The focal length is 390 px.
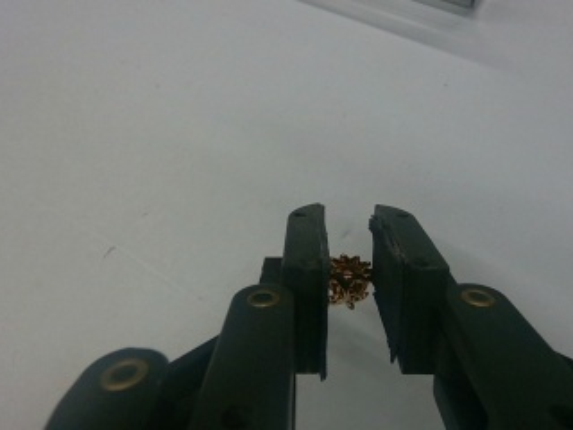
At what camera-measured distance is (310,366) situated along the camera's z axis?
7.9cm

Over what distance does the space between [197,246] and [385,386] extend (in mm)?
82

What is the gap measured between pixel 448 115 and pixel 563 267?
2.86 inches

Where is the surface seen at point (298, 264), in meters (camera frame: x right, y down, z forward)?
(0.002, 0.010, 0.077)

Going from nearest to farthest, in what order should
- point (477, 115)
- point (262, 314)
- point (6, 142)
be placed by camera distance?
point (262, 314)
point (477, 115)
point (6, 142)

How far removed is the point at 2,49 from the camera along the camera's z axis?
21.4cm

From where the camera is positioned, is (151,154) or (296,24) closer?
(151,154)

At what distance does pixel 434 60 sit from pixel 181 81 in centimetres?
11.7

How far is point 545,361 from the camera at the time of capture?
0.174ft

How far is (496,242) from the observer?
5.24 inches

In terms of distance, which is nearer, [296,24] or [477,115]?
[477,115]

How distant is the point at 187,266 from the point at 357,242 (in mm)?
63

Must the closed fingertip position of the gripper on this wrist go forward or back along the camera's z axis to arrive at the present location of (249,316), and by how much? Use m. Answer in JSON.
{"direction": "back", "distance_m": 0.044}

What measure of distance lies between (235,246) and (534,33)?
0.164 metres

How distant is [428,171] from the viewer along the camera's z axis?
0.148 m

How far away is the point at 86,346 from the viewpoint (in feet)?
0.459

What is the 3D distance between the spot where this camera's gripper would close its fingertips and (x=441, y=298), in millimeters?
42

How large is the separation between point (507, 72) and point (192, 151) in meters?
0.140

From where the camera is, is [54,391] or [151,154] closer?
[54,391]

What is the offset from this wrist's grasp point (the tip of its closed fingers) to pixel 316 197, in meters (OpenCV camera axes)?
(-0.005, -0.013, 0.040)

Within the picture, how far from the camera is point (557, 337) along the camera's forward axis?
11.7cm

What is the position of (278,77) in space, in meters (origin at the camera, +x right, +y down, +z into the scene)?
(-0.003, -0.063, 0.179)

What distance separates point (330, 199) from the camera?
0.491 feet

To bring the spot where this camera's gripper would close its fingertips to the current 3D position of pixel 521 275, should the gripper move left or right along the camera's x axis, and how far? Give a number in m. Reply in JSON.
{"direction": "right", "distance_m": 0.064}

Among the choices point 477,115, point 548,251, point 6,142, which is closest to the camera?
point 548,251

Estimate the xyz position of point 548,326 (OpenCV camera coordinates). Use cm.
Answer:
(8.5, 3.6, 11.9)

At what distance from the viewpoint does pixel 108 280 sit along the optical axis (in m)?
0.149
